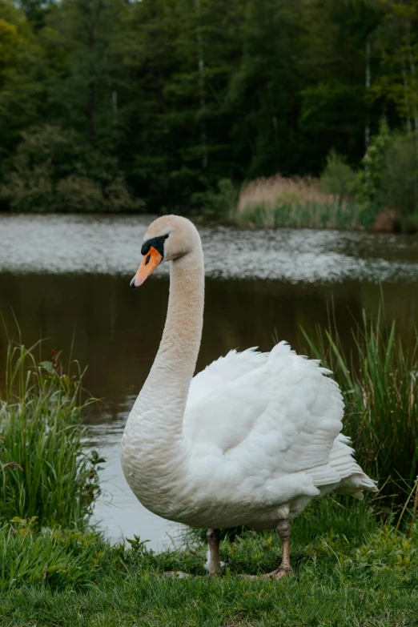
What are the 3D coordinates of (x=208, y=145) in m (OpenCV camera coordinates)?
(-0.02, -10.28, 48.12)

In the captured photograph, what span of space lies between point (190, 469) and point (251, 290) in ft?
39.6

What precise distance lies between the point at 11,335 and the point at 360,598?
805cm

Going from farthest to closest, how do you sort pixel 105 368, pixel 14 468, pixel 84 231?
pixel 84 231 → pixel 105 368 → pixel 14 468

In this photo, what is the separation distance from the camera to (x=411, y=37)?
32531mm

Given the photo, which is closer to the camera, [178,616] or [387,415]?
[178,616]

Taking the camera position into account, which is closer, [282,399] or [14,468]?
[282,399]

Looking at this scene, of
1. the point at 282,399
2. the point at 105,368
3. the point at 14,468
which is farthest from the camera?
the point at 105,368

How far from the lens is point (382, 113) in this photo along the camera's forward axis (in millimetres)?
44438

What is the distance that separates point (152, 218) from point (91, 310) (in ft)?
84.3

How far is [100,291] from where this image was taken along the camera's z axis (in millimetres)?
15008

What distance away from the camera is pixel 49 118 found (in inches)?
1912

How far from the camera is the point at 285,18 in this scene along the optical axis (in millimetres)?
43719

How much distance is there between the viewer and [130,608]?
9.68 ft

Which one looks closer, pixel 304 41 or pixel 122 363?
pixel 122 363

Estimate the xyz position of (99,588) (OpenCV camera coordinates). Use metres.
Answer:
(-0.44, 1.11, 3.19)

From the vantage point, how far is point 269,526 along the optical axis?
3832 millimetres

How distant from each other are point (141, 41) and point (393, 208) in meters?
27.0

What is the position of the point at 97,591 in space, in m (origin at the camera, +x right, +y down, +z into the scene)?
(-0.44, 1.10, 3.11)

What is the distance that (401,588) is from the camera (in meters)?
3.14

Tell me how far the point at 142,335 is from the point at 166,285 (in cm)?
529

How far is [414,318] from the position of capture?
478 inches

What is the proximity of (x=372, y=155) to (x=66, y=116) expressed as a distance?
26260mm
